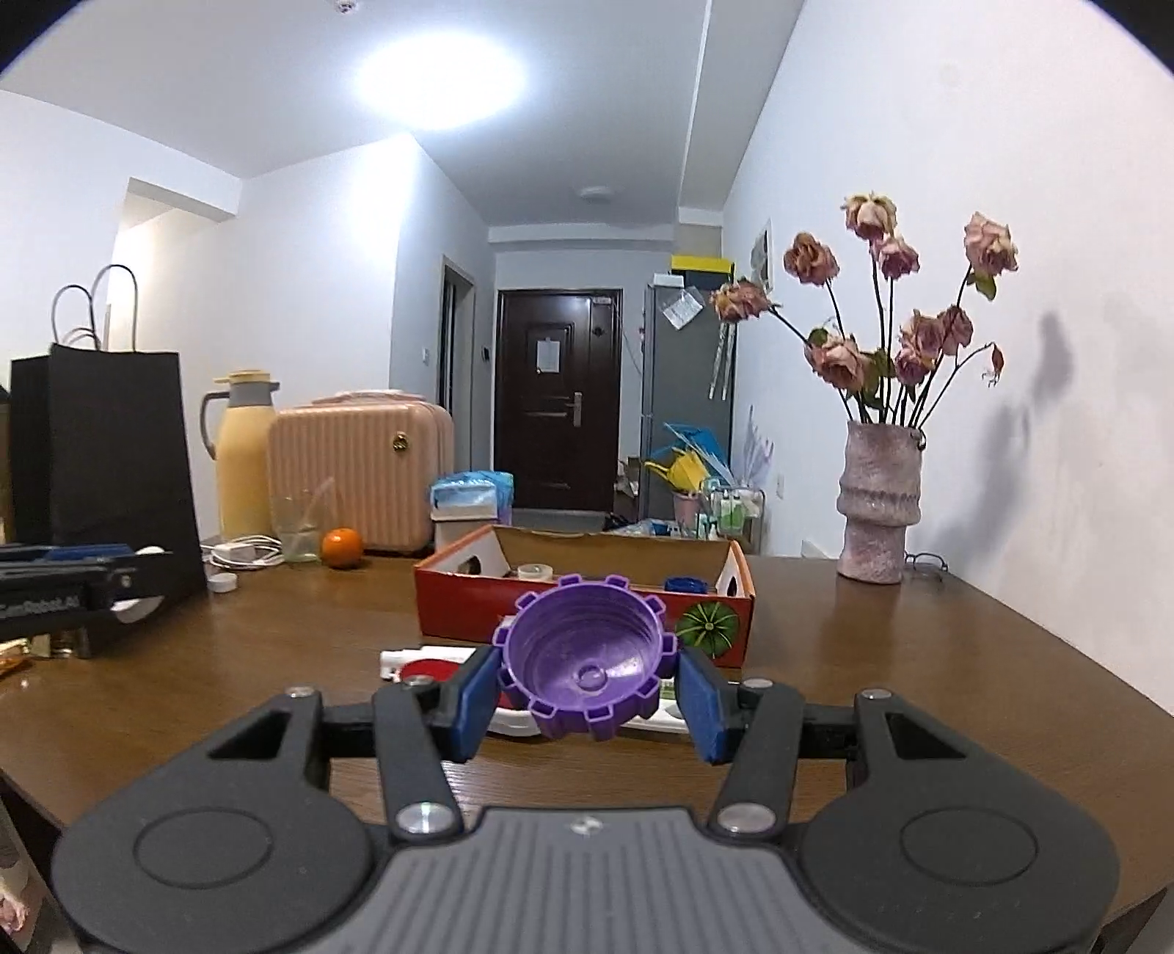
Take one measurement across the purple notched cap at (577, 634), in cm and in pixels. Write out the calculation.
Physical size ≈ 4.4 cm
Opposite edges: (554, 584), (620, 727)
Size in pixels = √((620 − 554)² + (727 − 584)²) = 157 px
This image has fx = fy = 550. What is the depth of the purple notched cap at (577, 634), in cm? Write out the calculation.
Depth = focal length × physical size / size in pixels = 550 × 4.4 / 157 = 15.4 cm
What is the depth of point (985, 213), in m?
0.618
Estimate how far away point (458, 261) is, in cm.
381.5
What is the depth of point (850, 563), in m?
0.781
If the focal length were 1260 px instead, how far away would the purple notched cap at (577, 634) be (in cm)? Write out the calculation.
Depth = focal length × physical size / size in pixels = 1260 × 4.4 / 157 = 35.3 cm
